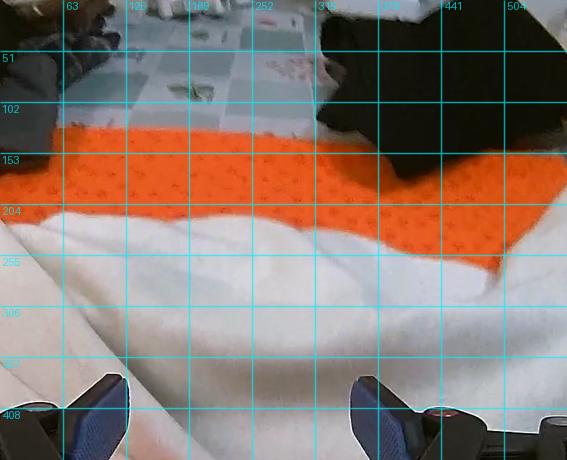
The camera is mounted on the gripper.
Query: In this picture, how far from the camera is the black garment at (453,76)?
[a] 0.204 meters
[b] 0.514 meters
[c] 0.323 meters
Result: [b]
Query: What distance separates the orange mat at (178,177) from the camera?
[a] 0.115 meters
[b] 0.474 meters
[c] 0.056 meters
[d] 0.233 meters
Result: [b]
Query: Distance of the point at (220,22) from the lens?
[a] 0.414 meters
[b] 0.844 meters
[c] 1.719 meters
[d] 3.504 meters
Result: [b]
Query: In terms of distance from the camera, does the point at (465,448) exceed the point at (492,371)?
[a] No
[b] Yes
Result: [a]
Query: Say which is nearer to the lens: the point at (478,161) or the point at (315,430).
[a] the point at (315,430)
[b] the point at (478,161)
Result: [a]
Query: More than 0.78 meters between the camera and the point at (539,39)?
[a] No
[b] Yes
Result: [a]
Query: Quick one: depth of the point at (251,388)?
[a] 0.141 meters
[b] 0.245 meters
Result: [b]
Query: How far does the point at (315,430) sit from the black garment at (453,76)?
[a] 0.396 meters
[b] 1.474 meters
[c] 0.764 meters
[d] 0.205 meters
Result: [a]
